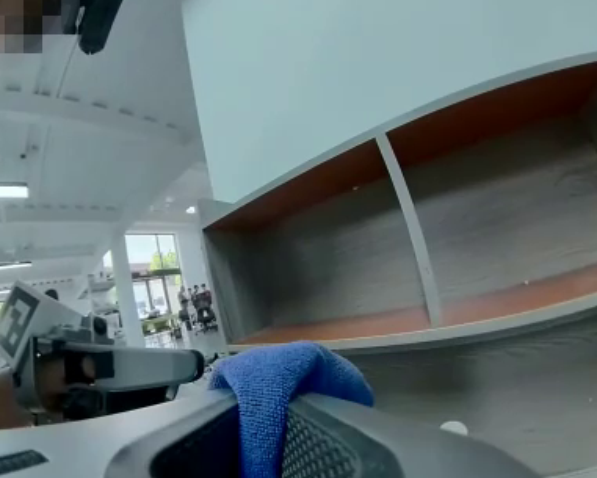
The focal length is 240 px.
From the lens, the blue cloth seen at <273, 401> is about 8.0 cm away.
Of the point at <268, 99> and the point at <395, 195>, the lower depth value goes to the point at <395, 195>.
The distance from the camera to the point at <80, 202> is 244.6 cm.
In camera coordinates, the point at <253, 336> has a depth of 39.3 cm.
Of the point at <174, 177> and the point at <99, 132>, the more distant from the viewpoint is the point at <174, 177>.
From where the picture was taken, the point at <430, 245> is about 33.7 cm away.
The real-world distance between the point at <430, 245> and the blue cloth seen at <273, 401> is approximately 33.4 cm.
